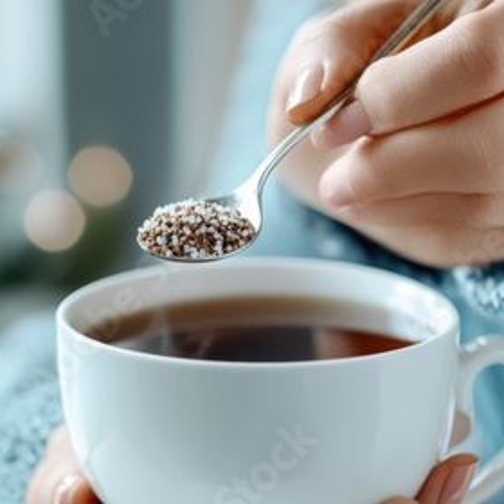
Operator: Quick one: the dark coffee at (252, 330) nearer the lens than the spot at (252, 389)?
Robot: No.
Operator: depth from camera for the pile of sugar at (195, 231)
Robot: 39.3 centimetres.
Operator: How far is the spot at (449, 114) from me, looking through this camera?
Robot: 38.9 centimetres.
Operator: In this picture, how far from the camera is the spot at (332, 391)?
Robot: 35.3 centimetres.
